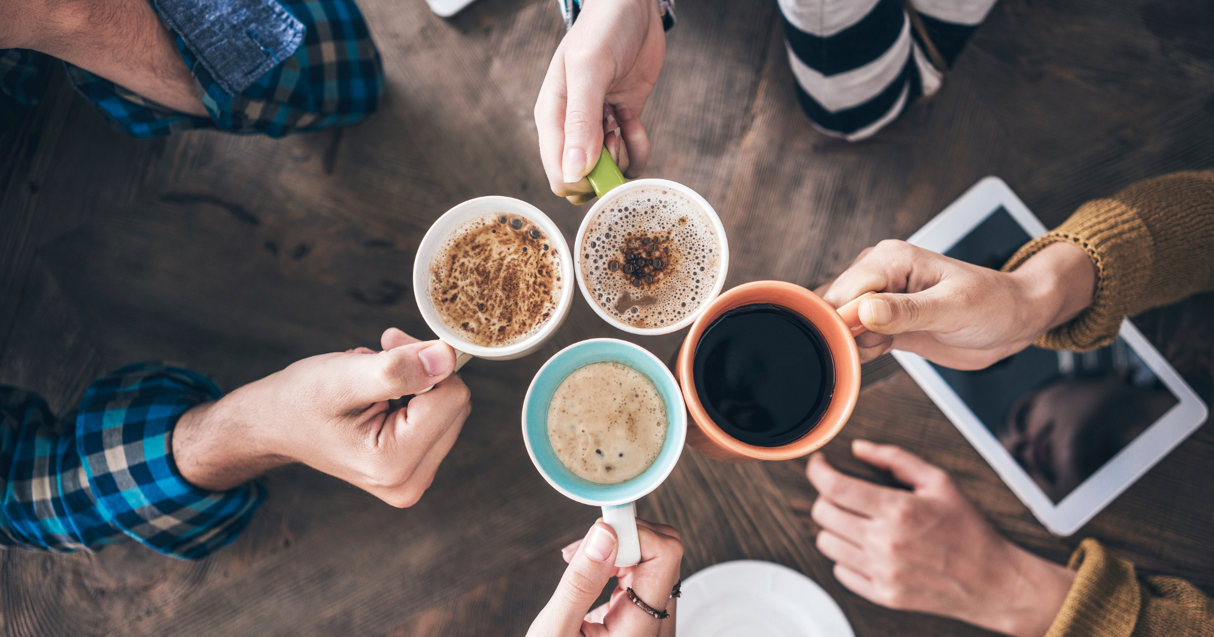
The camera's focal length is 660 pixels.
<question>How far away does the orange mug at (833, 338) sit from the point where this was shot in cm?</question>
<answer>34.1</answer>
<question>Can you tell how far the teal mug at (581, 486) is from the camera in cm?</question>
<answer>35.0</answer>
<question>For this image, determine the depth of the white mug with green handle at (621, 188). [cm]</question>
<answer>34.7</answer>
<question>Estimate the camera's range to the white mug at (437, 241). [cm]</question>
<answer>36.7</answer>
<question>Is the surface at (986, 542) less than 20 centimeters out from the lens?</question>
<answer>No</answer>
